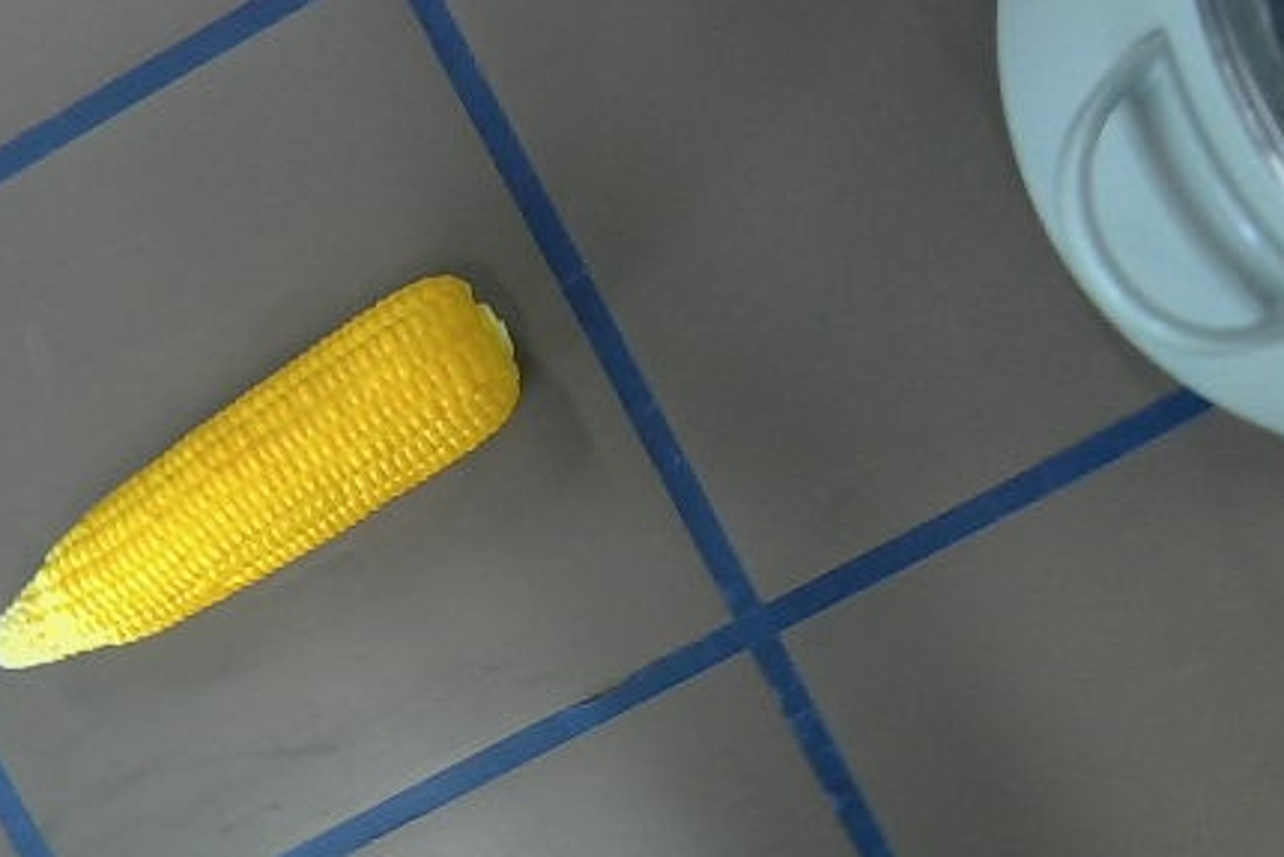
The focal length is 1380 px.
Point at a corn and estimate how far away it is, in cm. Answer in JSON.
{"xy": [395, 395], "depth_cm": 38.4}
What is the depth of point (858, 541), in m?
0.425
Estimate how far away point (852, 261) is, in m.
0.418
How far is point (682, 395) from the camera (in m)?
0.425
